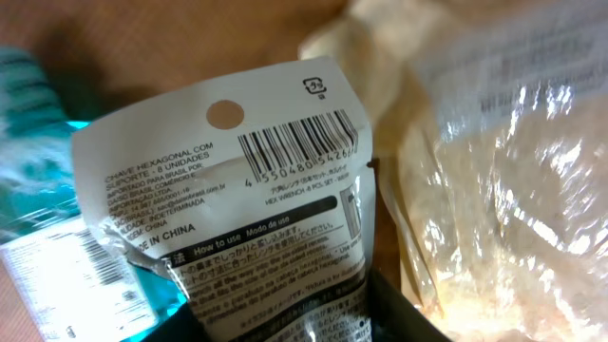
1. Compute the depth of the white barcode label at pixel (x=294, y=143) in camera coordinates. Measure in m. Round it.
0.07 m
